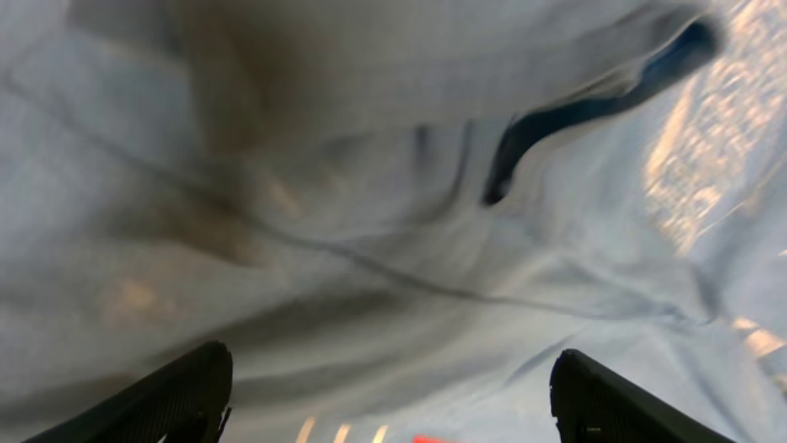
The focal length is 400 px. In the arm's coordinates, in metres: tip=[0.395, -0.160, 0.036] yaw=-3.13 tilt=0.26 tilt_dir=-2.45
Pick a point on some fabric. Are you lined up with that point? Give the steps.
Fabric: pixel (250, 153)
Going straight down, the gripper lands at: (366, 287)
Gap right in the picture ≈ -0.033 m
Gap up in the picture ≈ 0.045 m
Picture right, in the arm's axes = (cos(yaw), sin(yaw)) = (cos(-3.13), sin(-3.13)) = (-1.000, -0.012)
Picture up, in the arm's axes = (-sin(yaw), cos(yaw)) = (0.012, -1.000)
Move = gap right × picture right + gap up × picture up = -0.033 × (-1.000, -0.012) + 0.045 × (0.012, -1.000) = (0.034, -0.045) m
Target = tip + move = (0.395, -0.160) + (0.034, -0.045) = (0.429, -0.205) m
Distance to move = √(0.034² + (-0.045)²) = 0.056 m
Lined up (within 0.02 m)? 0.056 ≥ 0.02, so no
